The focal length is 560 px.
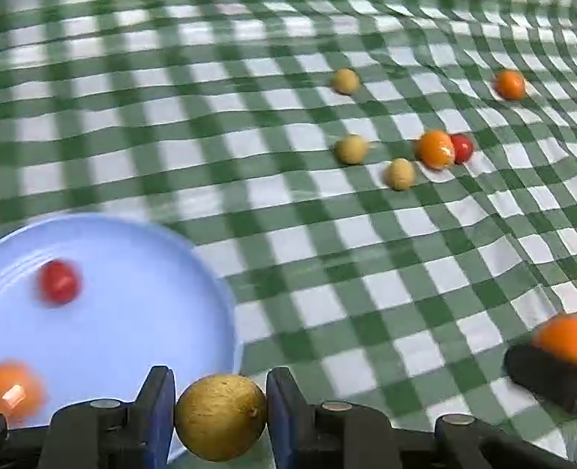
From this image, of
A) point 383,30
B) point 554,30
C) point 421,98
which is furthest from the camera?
point 554,30

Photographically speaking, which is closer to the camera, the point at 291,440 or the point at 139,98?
the point at 291,440

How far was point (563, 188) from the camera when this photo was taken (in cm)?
56.0

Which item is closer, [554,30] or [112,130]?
[112,130]

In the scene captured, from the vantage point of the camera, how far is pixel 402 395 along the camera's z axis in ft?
1.22

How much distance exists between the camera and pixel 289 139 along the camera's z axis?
0.51m

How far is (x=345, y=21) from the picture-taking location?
640 millimetres

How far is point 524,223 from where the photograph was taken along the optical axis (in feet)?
1.68

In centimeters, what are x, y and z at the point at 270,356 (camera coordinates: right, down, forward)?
(-1.1, 8.2, 37.1)

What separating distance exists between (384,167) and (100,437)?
458 mm

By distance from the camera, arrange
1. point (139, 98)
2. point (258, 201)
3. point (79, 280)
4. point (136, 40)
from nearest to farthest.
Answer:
point (79, 280) < point (258, 201) < point (139, 98) < point (136, 40)

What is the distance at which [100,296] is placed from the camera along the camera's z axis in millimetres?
367

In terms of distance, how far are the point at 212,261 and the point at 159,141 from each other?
0.13 meters

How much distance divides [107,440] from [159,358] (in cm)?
26.3

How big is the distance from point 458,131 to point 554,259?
0.17m

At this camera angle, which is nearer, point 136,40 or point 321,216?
point 321,216

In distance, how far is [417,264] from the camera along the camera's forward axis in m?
0.45

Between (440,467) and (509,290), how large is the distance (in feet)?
1.29

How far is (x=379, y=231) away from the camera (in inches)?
18.40

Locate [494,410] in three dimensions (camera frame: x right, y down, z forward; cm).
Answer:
(15.4, 12.7, 37.7)

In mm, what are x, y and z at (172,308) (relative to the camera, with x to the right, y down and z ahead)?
(-79, 51, 372)

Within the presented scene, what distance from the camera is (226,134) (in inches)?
19.60

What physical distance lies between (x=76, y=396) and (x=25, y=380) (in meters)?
0.04
